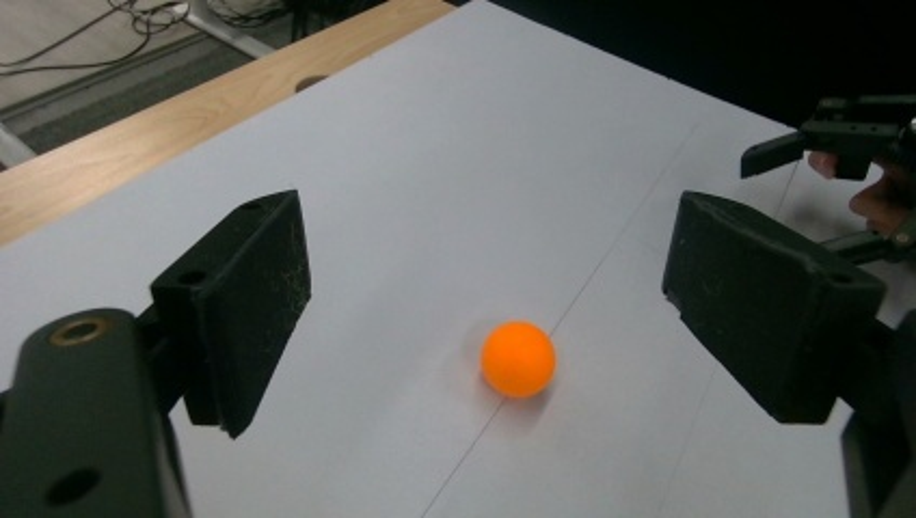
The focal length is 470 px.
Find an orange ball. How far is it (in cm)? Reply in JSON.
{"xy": [517, 352], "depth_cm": 24.0}
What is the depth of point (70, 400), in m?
0.053
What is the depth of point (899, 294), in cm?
33.9
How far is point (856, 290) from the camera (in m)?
0.065
